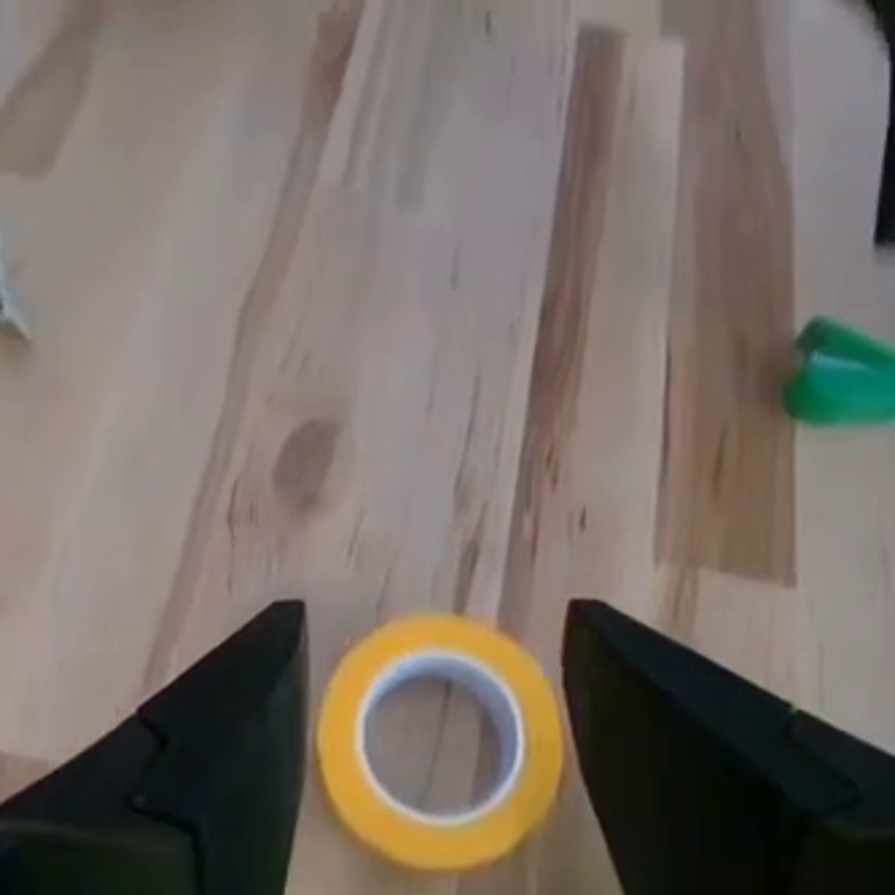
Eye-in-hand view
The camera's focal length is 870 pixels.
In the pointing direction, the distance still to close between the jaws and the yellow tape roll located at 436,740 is 11 cm.
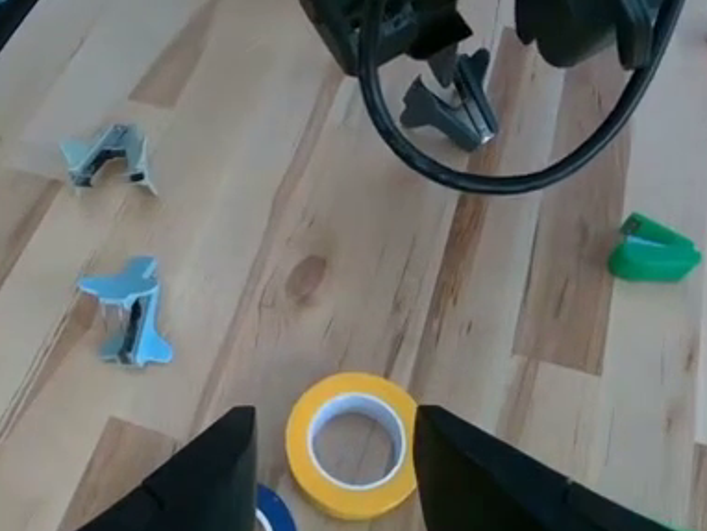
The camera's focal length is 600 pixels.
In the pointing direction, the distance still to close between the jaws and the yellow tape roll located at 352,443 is 15 cm.
